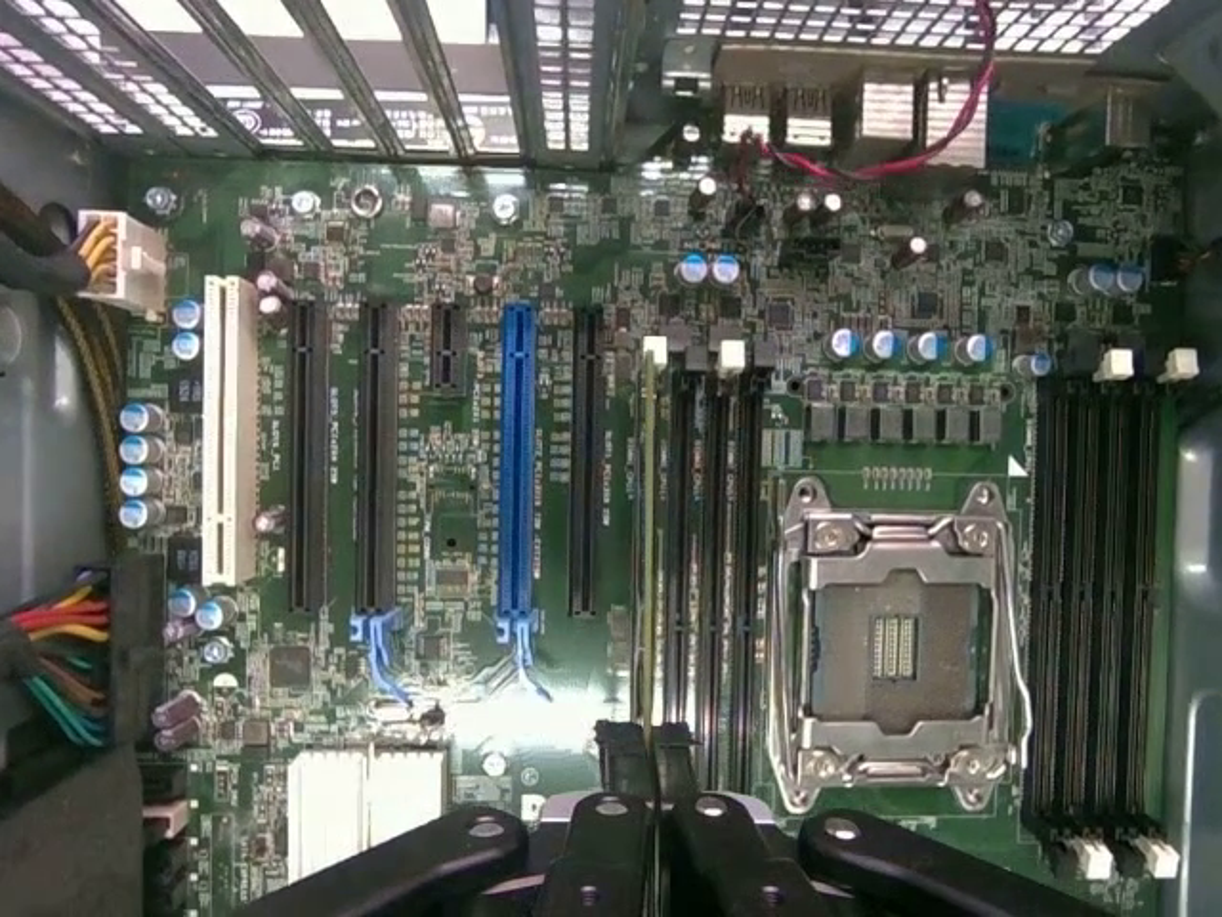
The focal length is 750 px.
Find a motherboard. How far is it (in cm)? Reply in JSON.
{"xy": [537, 457], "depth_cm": 22.4}
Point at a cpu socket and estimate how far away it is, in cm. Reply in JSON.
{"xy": [892, 629], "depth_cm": 22.9}
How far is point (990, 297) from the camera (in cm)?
23.1
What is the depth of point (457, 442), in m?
0.224
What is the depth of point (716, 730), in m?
0.228
